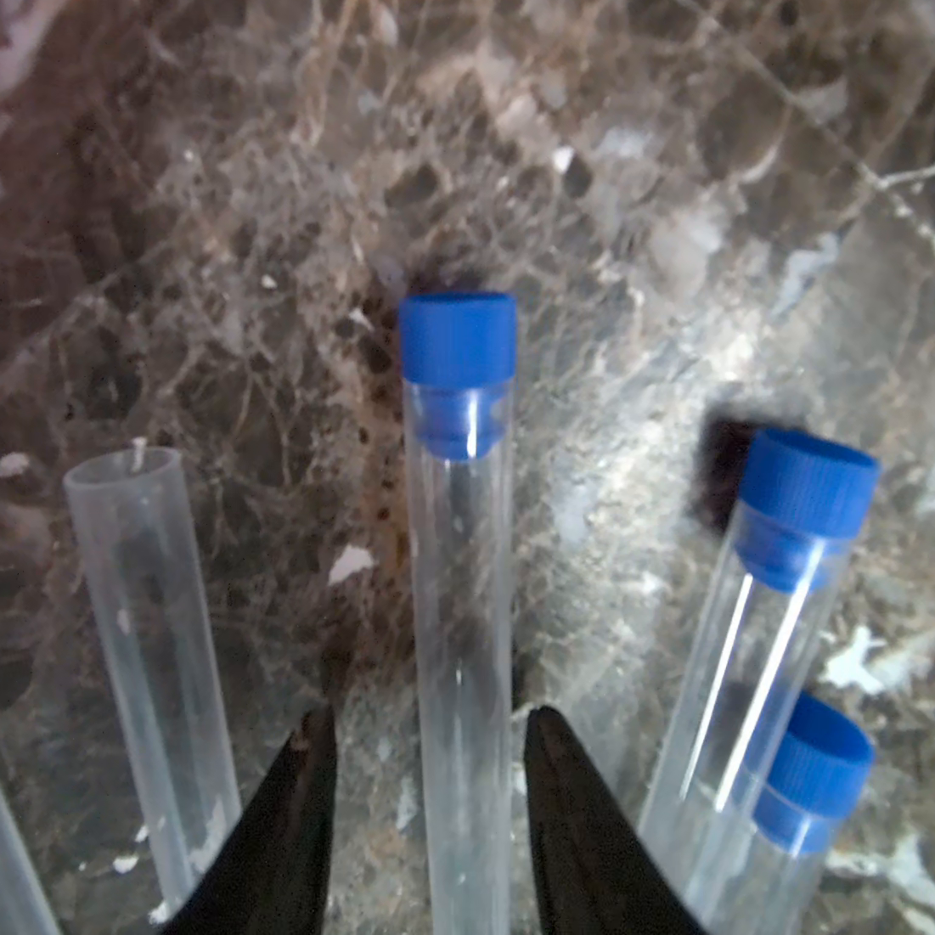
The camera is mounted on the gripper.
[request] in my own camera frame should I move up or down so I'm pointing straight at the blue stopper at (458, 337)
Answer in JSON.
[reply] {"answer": "up"}
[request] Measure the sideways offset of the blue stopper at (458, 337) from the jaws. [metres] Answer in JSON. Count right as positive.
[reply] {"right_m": 0.004}
